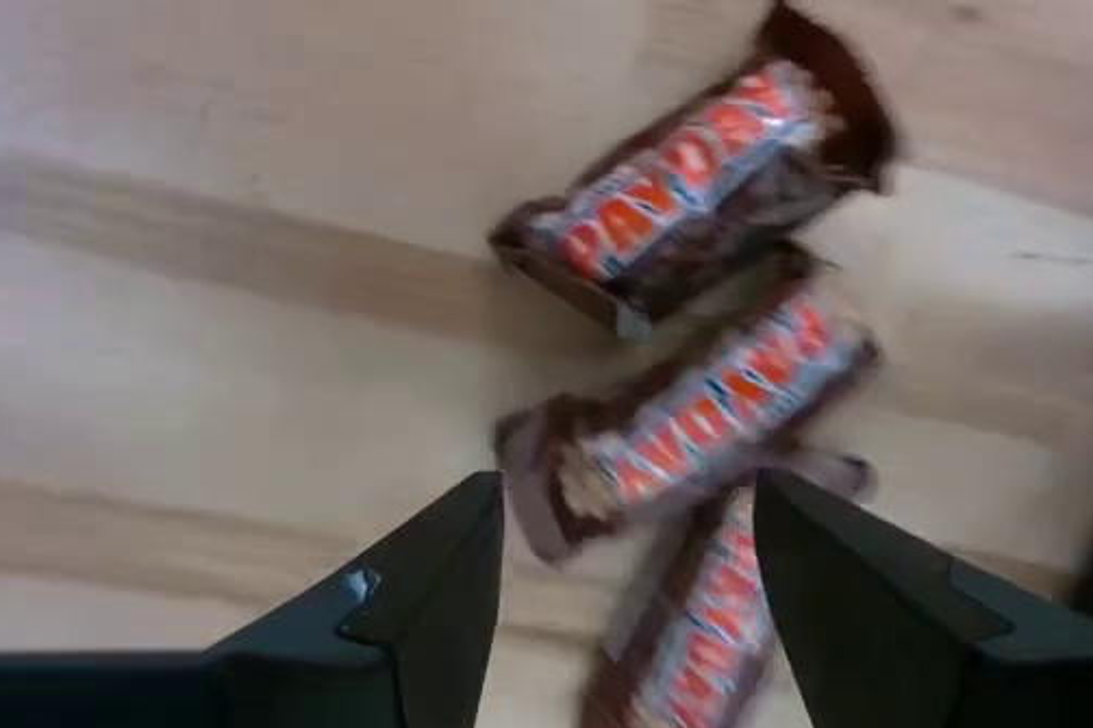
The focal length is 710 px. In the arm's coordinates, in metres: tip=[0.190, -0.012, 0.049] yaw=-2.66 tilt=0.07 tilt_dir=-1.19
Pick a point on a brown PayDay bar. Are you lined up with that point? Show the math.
Brown PayDay bar: pixel (779, 142)
Spot straight below the gripper: (629, 420)
Error right in the picture ≈ 0.029 m
Error up in the picture ≈ 0.055 m
Picture right, in the arm's axes = (cos(yaw), sin(yaw)) = (cos(-2.66), sin(-2.66)) = (-0.886, -0.463)
Picture up, in the arm's axes = (-sin(yaw), cos(yaw)) = (0.463, -0.886)
Move = error right × picture right + error up × picture up = 0.029 × (-0.886, -0.463) + 0.055 × (0.463, -0.886) = (0.000, -0.062) m
New position = tip + move = (0.190, -0.012) + (0.000, -0.062) = (0.190, -0.074) m
Length of the move = √(0.000² + (-0.062)²) = 0.062 m
Lined up (within 0.02 m)? 0.062 ≥ 0.02, so no
